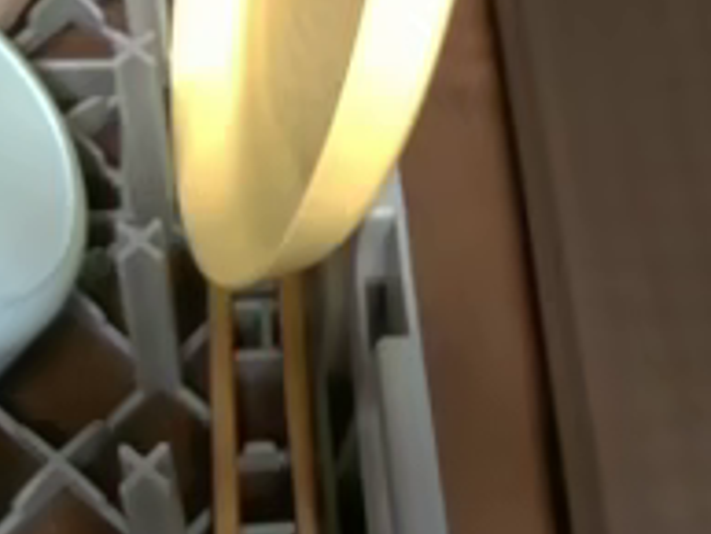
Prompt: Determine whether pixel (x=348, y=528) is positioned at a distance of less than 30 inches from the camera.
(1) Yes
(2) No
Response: 1

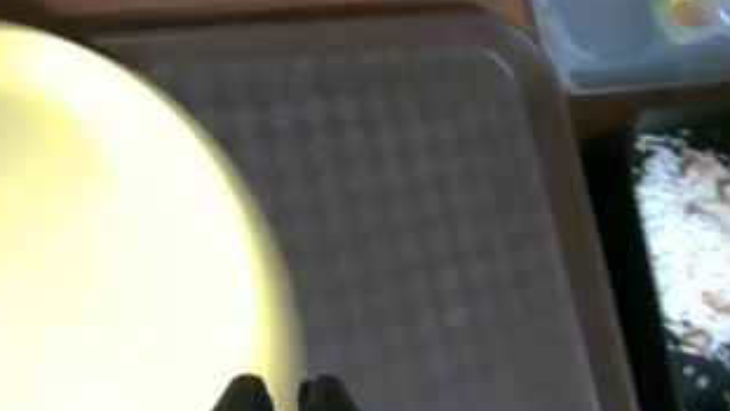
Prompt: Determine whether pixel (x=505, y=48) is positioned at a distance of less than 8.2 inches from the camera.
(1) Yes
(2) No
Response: 2

